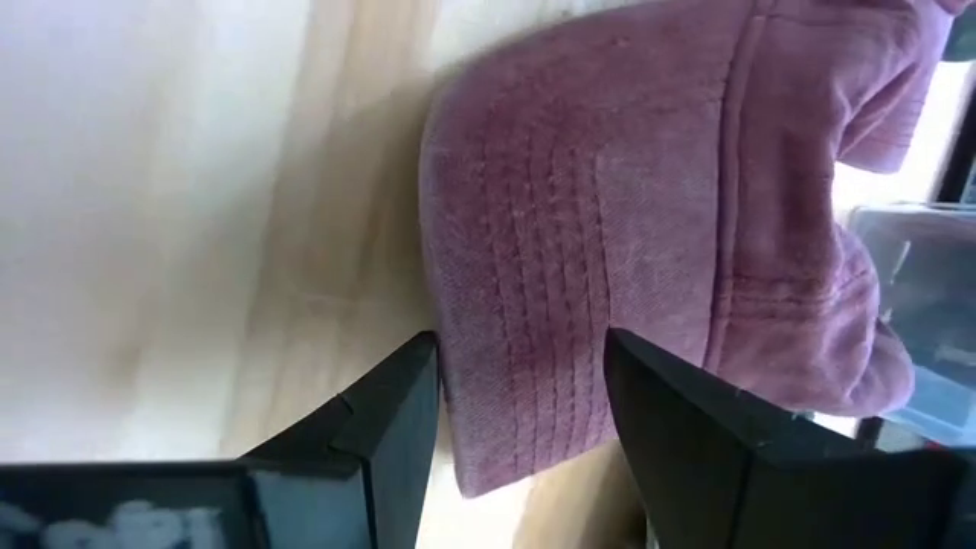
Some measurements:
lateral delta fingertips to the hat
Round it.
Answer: 1 in right.
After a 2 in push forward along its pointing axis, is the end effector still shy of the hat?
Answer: No.
